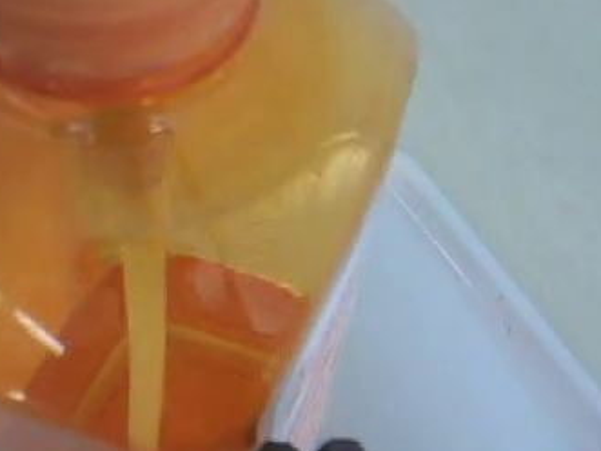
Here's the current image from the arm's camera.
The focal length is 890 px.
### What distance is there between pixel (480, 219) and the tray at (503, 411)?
8.5 cm

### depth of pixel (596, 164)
38.8 cm

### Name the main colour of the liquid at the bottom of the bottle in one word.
Orange

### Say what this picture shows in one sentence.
A close-up of a see-through orange bottle with a tube inside, next to a whitish tray-like object on a pale surface.

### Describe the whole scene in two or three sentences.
A translucent yellow-orange bottle fills the left side of the view, with a reddish-orange cap or collar at the top and a tube running down into darker orange liquid. To its right is a smooth, pale object with a raised straight edge, like a tray or a lid. Both are on a plain, pale greenish-grey surface, and small dark tips show at the bottom edge of the image.

